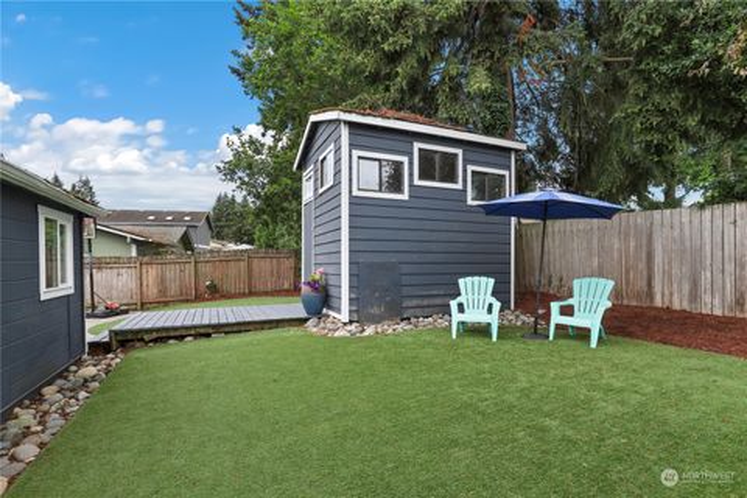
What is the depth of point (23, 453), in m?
3.016
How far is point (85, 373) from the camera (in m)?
5.152
